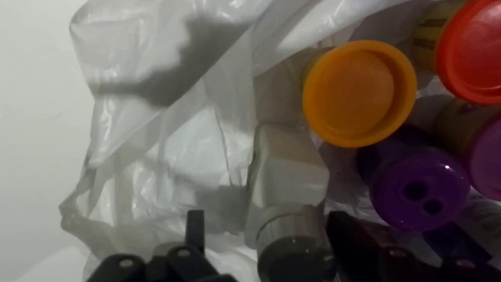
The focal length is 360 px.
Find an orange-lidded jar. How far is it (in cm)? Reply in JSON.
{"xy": [358, 94], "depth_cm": 17.4}
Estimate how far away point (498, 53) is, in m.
0.16
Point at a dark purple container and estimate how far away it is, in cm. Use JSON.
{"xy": [420, 189], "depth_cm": 18.9}
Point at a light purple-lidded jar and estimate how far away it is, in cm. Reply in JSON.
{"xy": [497, 154], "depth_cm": 18.0}
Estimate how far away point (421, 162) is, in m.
0.18
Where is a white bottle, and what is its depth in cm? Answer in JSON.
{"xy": [288, 184], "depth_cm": 16.4}
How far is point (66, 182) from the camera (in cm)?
28.1
